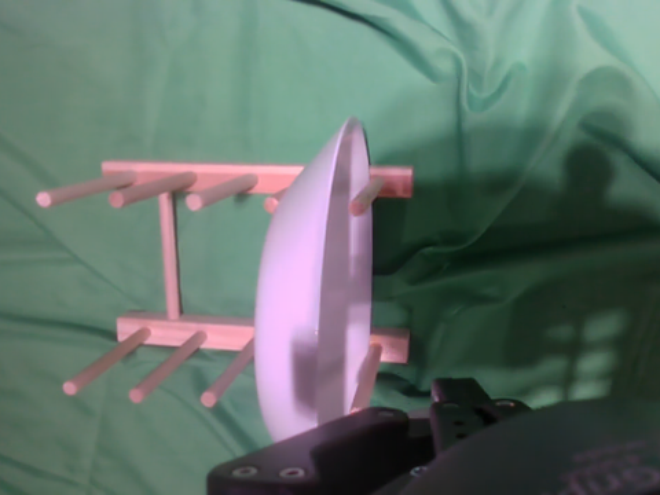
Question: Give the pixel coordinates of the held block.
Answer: not in view

Question: Give the pixel coordinates of the dish.
Answer: (312, 292)

